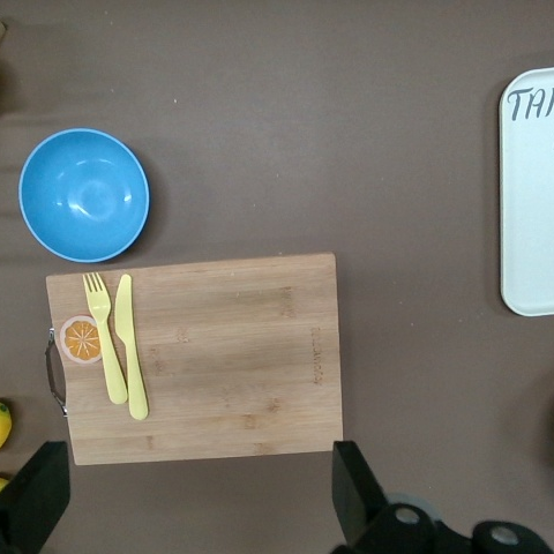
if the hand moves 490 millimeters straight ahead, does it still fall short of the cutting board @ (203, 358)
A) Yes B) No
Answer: B
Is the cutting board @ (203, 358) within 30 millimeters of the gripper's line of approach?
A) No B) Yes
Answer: A
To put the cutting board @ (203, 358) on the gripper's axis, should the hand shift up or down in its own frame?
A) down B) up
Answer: A
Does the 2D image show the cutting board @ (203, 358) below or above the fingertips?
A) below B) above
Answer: B
